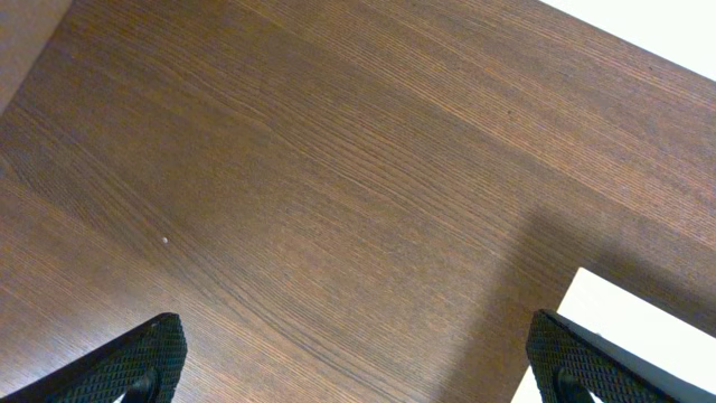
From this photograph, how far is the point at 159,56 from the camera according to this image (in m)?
0.386

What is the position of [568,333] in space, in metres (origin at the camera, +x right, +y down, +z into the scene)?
(0.046, 0.029, 0.079)

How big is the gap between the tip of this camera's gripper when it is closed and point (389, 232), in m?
0.257

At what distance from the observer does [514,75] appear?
0.358 metres

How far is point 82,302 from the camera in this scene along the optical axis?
362 mm

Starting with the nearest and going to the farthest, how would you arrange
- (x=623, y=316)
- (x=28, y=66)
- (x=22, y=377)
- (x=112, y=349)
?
1. (x=112, y=349)
2. (x=623, y=316)
3. (x=22, y=377)
4. (x=28, y=66)

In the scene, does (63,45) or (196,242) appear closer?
(196,242)

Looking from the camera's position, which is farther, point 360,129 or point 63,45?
point 63,45

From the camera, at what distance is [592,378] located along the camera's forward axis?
71mm

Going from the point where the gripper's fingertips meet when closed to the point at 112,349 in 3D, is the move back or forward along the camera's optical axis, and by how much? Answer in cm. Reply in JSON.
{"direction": "back", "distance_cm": 2.4}

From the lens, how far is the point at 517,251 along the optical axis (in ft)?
1.118

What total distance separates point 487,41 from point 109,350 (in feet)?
1.285

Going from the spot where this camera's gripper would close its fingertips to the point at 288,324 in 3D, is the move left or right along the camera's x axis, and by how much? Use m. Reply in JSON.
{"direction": "left", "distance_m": 0.067}

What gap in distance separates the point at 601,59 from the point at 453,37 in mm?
146

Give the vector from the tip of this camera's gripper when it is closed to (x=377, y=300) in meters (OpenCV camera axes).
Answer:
(0.018, 0.059, 0.249)

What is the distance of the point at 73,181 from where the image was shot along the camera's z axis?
14.82 inches

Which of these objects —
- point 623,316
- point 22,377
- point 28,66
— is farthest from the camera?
point 28,66

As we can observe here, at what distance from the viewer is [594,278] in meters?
0.291

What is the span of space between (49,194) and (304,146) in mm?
274

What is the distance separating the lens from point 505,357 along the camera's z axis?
33.2 cm

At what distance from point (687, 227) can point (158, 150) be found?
519mm

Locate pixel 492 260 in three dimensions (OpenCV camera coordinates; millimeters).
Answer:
(126, 54, 341)

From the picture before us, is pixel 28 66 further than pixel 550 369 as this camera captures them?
Yes

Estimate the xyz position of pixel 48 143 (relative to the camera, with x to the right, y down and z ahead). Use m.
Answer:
(-0.331, -0.062, 0.383)

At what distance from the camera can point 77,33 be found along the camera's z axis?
39.5 cm

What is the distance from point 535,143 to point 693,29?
0.152 metres

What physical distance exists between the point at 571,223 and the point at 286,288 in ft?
0.908
